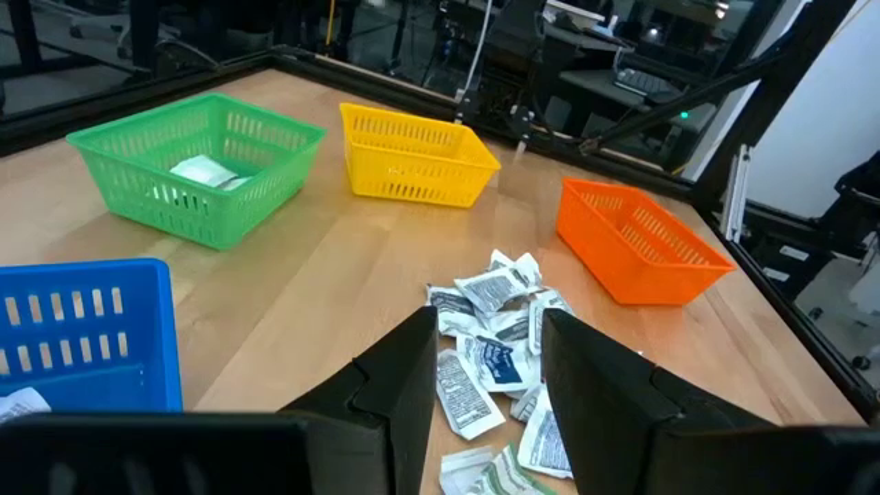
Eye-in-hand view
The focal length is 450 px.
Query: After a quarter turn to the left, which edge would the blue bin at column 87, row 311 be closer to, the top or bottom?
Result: bottom
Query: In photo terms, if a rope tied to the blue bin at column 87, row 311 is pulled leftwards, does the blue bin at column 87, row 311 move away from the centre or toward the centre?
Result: away from the centre
